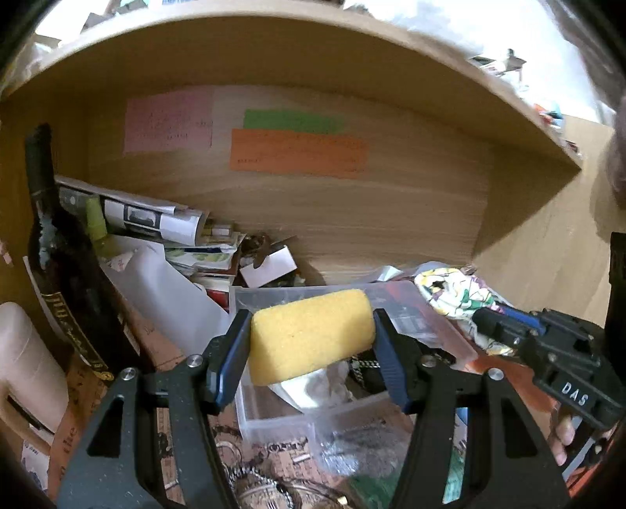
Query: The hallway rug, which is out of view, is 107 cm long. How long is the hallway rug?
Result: The hallway rug is 107 cm long.
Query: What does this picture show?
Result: A black gripper holds a yellow sponge over a clear plastic bin on a cluttered wooden shelf, with a dark bottle, papers and sticky notes around it.
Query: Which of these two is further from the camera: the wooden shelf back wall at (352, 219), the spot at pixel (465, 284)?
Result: The wooden shelf back wall at (352, 219).
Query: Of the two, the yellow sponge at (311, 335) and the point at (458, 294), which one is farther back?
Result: The point at (458, 294).
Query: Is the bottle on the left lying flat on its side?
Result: No, it's leaning upright.
